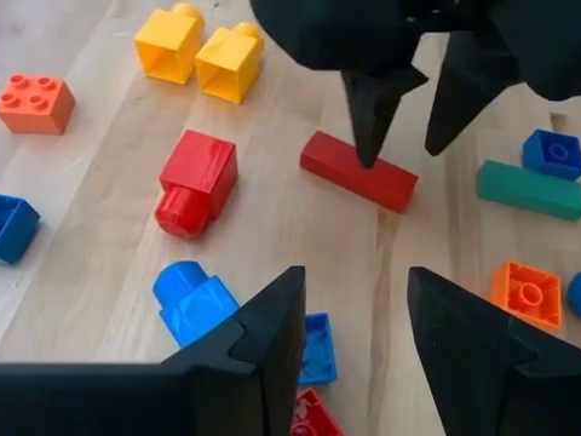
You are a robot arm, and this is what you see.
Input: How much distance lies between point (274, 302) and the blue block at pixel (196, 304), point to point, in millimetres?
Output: 115 millimetres
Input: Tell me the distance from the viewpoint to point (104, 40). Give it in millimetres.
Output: 315 millimetres
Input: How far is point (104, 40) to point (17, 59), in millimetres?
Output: 61 millimetres
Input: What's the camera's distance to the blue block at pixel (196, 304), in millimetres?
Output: 188 millimetres
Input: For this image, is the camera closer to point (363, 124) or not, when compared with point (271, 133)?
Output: Yep
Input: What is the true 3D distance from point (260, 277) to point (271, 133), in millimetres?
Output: 108 millimetres
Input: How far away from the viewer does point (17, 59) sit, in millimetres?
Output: 299 millimetres
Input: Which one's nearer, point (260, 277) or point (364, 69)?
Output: Point (364, 69)
